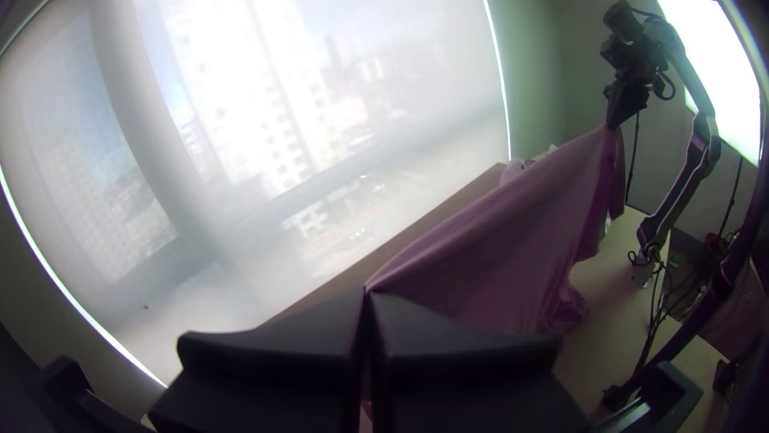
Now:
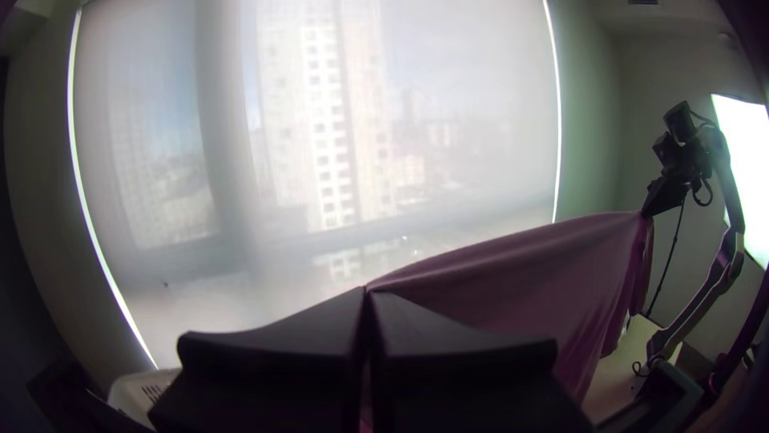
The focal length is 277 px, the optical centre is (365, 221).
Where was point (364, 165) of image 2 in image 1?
[304, 119]
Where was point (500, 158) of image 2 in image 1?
[439, 77]
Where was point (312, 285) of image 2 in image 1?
[289, 251]
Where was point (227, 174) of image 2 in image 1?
[174, 173]
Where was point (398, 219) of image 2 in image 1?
[352, 161]
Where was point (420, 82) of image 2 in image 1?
[339, 23]
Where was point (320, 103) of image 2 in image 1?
[244, 72]
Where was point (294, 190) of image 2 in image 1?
[243, 165]
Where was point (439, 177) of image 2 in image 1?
[382, 110]
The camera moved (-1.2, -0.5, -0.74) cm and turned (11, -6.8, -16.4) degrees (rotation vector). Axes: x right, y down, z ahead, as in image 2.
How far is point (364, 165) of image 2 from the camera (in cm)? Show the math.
Same point in image 1: (304, 119)
Lens distortion: too large to triangulate
Depth by eye ≈ 79.5 cm
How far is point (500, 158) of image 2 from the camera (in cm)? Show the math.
Same point in image 1: (439, 77)
Lens distortion: too large to triangulate
Depth by eye ≈ 92.0 cm
